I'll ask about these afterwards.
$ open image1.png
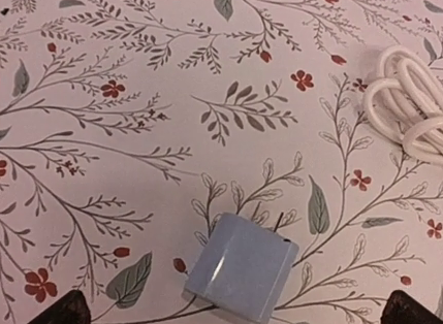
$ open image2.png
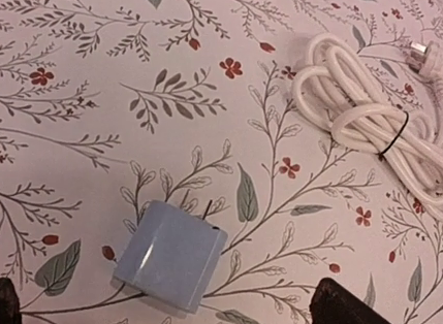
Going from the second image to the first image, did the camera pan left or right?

left

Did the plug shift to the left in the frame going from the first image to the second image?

yes

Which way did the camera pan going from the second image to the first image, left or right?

left

